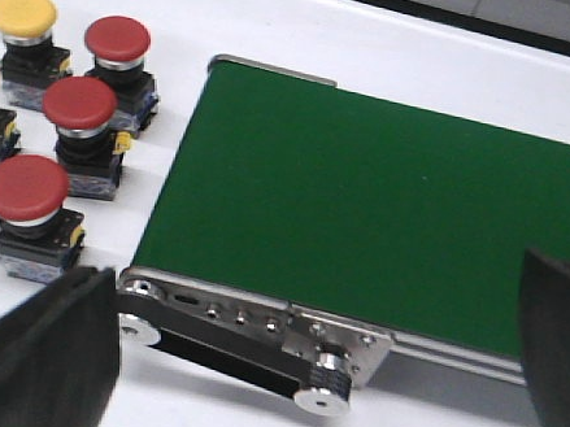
1. How distant is the spot at (118, 77) from the spot at (92, 260)? [cm]
~11.1 cm.
2. how far away is the spot at (565, 99) from the camera in this shot
[cm]
~51.3 cm.
3. Measure how far the spot at (555, 183) and the spot at (201, 386) are from each other. [cm]
~23.0 cm.
4. How far is the spot at (92, 260) from where the picture was taken? [cm]
~38.0 cm.
5. What's the depth to the spot at (201, 386)? [cm]
~34.8 cm.
6. What is the distance between the spot at (112, 255) and the spot at (565, 99), measured point to point? [cm]
~37.6 cm.
7. What's the distance from my viewpoint to the spot at (548, 170)? [cm]
~37.4 cm.
